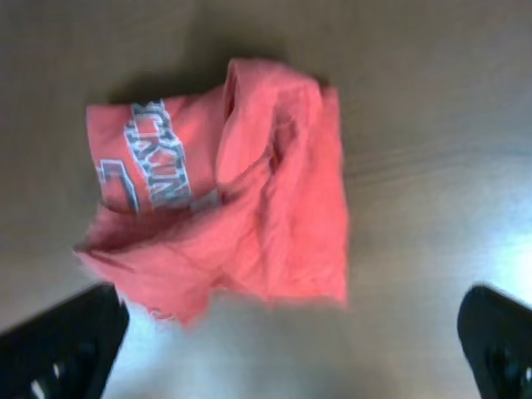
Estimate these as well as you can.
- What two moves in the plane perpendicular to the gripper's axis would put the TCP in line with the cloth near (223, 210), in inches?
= 1.9 left; 1.6 down
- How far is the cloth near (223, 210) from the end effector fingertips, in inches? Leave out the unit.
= 6.6
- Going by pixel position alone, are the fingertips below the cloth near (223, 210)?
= yes
